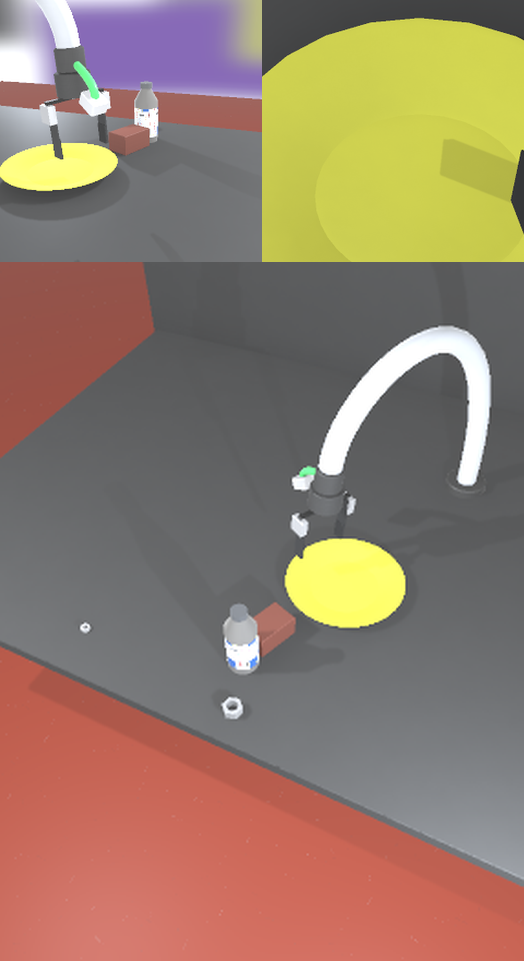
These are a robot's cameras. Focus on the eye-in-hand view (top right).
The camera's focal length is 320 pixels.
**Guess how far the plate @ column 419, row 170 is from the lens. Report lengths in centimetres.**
19.1cm.

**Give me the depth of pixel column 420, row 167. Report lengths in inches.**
7.5in.

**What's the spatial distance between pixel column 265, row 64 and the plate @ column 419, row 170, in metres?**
0.102m.

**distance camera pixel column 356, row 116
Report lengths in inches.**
7.0in.

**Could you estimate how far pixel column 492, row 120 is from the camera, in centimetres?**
16.8cm.

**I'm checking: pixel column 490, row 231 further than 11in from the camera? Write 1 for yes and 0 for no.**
0

